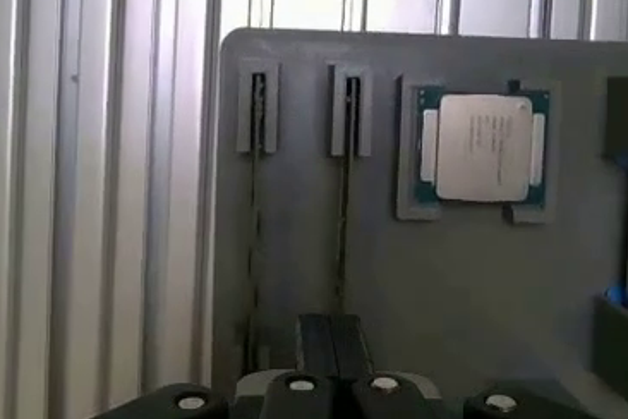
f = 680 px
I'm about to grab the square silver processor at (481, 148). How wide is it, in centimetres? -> 4.3 centimetres.
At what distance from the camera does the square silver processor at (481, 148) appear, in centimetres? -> 26.8 centimetres.
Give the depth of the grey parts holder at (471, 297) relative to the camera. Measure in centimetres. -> 28.4 centimetres.
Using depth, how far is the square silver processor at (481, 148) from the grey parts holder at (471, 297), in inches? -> 2.6 inches.
